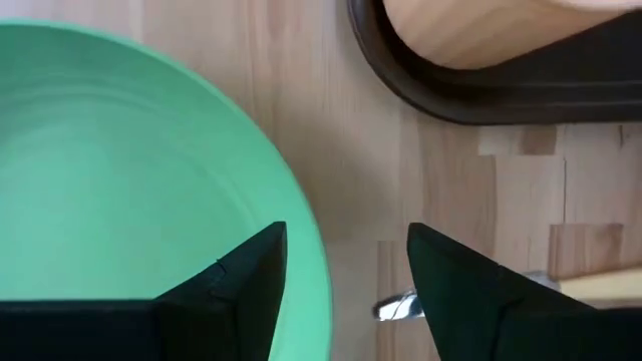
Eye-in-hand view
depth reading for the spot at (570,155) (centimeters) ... 17.9
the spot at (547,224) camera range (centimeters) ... 18.3
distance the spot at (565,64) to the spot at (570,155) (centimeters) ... 4.9
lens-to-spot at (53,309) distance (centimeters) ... 3.4
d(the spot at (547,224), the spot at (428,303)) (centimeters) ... 13.4
